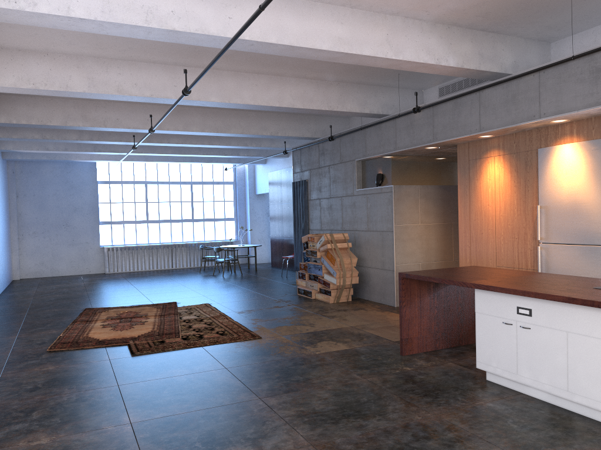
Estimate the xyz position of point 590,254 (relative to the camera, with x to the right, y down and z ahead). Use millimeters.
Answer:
(3192, 211, 6187)

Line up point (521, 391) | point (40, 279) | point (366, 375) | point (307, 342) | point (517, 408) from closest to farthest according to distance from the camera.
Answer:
point (517, 408) < point (521, 391) < point (366, 375) < point (307, 342) < point (40, 279)

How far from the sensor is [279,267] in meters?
16.8

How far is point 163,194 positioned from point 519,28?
13741mm

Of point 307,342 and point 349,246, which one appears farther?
point 349,246

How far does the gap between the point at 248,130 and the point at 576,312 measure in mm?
8589

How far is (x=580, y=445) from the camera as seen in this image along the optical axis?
358cm

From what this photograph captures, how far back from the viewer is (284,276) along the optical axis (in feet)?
47.0

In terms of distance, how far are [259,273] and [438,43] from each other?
10.1m

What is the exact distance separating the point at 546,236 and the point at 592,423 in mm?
3267

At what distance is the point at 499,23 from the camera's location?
6.47m

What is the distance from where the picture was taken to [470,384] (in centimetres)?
493

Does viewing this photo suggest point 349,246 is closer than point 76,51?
No

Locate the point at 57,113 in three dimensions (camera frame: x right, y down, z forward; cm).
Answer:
(-493, -229, 965)

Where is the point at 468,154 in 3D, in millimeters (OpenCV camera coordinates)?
(2253, -1272, 8056)

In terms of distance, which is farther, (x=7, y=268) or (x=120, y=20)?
(x=7, y=268)

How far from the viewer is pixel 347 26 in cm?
584

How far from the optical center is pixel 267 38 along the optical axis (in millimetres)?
5424

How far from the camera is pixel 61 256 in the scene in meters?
16.3

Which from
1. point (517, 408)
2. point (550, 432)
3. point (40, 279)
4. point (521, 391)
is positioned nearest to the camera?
point (550, 432)

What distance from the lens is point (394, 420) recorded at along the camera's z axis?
13.5 ft

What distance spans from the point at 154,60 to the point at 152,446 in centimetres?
568

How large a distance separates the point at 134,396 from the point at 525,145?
225 inches
